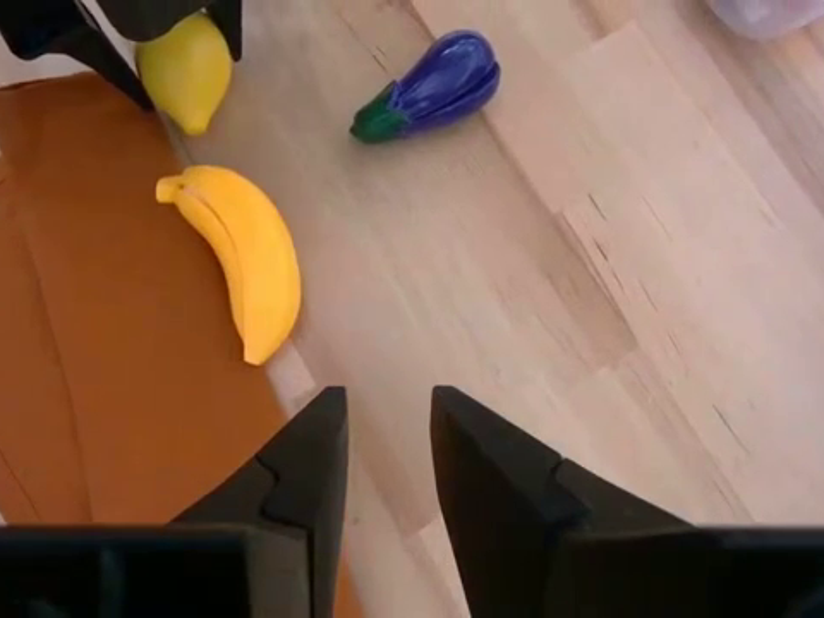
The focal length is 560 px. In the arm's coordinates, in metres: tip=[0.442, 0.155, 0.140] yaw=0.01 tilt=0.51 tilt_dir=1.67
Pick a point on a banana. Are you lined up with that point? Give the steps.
Banana: at (229, 208)
Spot straight below the gripper: (385, 400)
Offset right in the image ~ -0.068 m
Offset up in the image ~ 0.085 m
Image right, in the arm's axes = (cos(yaw), sin(yaw)) = (cos(0.01), sin(0.01)) = (1.000, 0.010)
Image up, in the arm's axes = (-sin(yaw), cos(yaw)) = (-0.010, 1.000)
Move = offset right * image right + offset up * image up = -0.068 * (1.000, 0.010) + 0.085 * (-0.010, 1.000) = (-0.069, 0.084) m
Target = tip + move = (0.442, 0.155) + (-0.069, 0.084) = (0.373, 0.239) m
Length of the move = sqrt((-0.069)**2 + 0.084**2) = 0.109 m
Lined up (within 0.02 m)? 0.109 >= 0.02, so no
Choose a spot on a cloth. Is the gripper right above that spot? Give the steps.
Cloth: at (48, 289)
Spot straight below the gripper: (385, 400)
Offset right in the image ~ -0.160 m
Offset up in the image ~ 0.053 m
Image right, in the arm's axes = (cos(yaw), sin(yaw)) = (cos(0.01), sin(0.01)) = (1.000, 0.010)
Image up, in the arm's axes = (-sin(yaw), cos(yaw)) = (-0.010, 1.000)
Move = offset right * image right + offset up * image up = -0.160 * (1.000, 0.010) + 0.053 * (-0.010, 1.000) = (-0.161, 0.051) m
Target = tip + move = (0.442, 0.155) + (-0.161, 0.051) = (0.281, 0.206) m
Length of the move = sqrt((-0.161)**2 + 0.051**2) = 0.169 m
Lined up (within 0.02 m)? 0.169 >= 0.02, so no
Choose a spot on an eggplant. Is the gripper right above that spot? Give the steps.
Eggplant: at (445, 88)
Spot straight below the gripper: (385, 400)
Offset right in the image ~ 0.029 m
Offset up in the image ~ 0.142 m
Image right, in the arm's axes = (cos(yaw), sin(yaw)) = (cos(0.01), sin(0.01)) = (1.000, 0.010)
Image up, in the arm's axes = (-sin(yaw), cos(yaw)) = (-0.010, 1.000)
Move = offset right * image right + offset up * image up = 0.029 * (1.000, 0.010) + 0.142 * (-0.010, 1.000) = (0.028, 0.142) m
Target = tip + move = (0.442, 0.155) + (0.028, 0.142) = (0.470, 0.297) m
Length of the move = sqrt(0.028**2 + 0.142**2) = 0.145 m
Lined up (within 0.02 m)? 0.145 >= 0.02, so no
